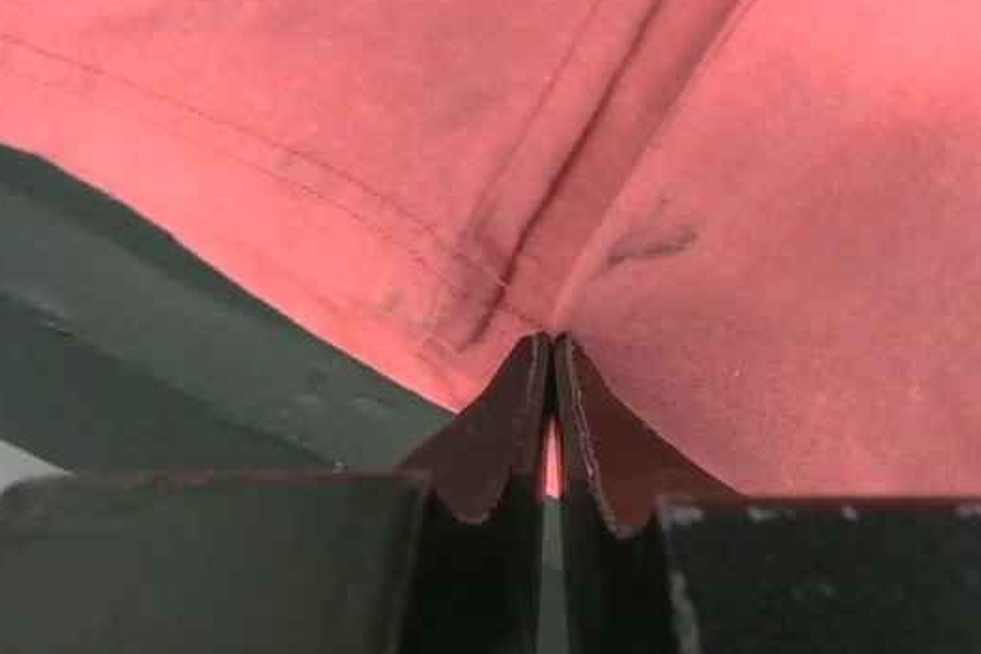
Left or right: which way must the jaws travel to line up with the red cloth seen at (748,98)? -> Right, no doubt.
How far away along the pointing direction is the red cloth seen at (748,98) from the gripper fingertips? No need to be exact. -> The red cloth seen at (748,98): 30 mm.
